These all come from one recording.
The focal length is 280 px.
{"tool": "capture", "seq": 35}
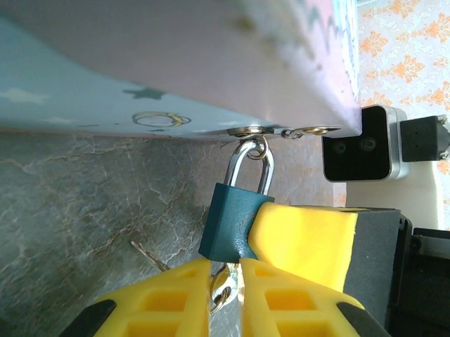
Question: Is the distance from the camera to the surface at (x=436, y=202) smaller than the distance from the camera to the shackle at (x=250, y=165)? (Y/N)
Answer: Y.

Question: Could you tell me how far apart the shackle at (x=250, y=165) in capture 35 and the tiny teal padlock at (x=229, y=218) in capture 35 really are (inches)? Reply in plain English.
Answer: 5 inches

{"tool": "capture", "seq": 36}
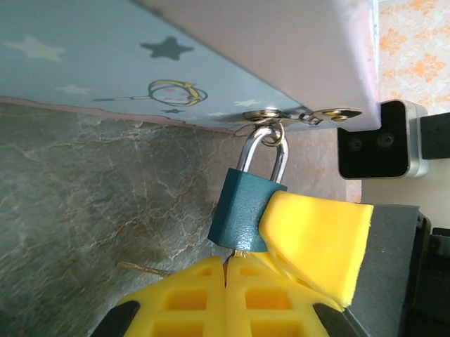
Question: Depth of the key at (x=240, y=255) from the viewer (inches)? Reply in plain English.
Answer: Close to 4 inches.

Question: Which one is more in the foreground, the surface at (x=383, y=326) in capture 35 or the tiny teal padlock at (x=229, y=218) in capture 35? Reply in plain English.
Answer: I'd say the tiny teal padlock at (x=229, y=218) in capture 35.

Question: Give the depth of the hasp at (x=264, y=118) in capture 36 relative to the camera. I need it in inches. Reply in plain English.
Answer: Approximately 3 inches.

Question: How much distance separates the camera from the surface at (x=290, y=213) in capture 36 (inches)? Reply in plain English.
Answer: I'd estimate 4 inches.

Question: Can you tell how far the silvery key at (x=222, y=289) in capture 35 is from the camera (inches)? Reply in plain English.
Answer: I'd say 4 inches.

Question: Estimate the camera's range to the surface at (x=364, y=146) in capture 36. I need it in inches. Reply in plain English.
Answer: The surface at (x=364, y=146) in capture 36 sits about 6 inches away.

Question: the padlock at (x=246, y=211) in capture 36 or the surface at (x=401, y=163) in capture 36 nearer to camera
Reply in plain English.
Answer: The padlock at (x=246, y=211) in capture 36 is in front.

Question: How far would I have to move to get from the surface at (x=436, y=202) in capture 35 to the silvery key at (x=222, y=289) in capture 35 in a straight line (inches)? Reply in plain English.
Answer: Somewhere around 5 inches.

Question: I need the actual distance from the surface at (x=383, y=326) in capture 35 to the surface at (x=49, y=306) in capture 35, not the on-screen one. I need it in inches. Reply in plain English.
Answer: Just about 5 inches.

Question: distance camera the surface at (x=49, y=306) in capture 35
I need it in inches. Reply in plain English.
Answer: It's roughly 3 inches from the lens.

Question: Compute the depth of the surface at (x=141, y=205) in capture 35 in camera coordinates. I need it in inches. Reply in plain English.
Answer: Roughly 4 inches from the viewpoint.

